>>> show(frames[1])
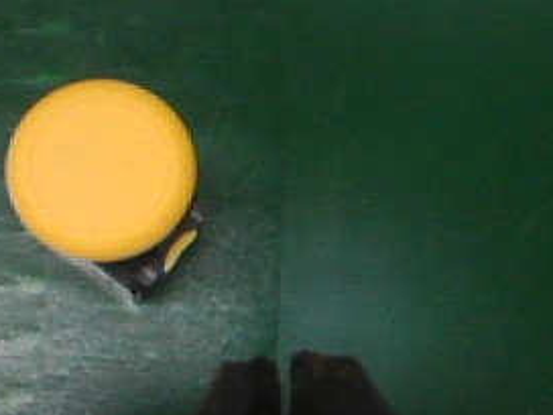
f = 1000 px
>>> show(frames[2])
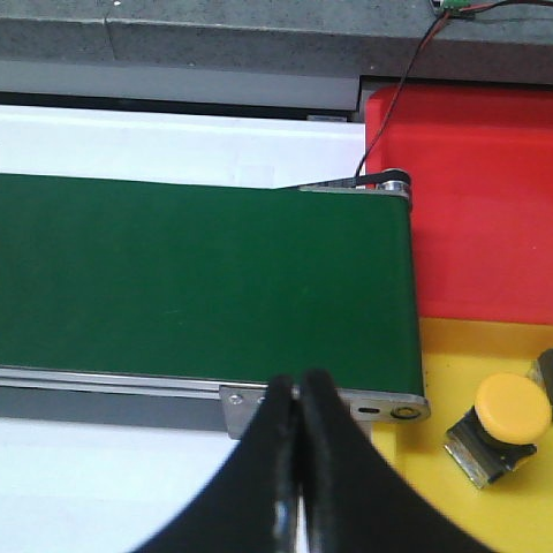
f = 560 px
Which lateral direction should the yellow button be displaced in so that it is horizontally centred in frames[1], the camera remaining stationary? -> Right
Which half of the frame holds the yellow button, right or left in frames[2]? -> Right
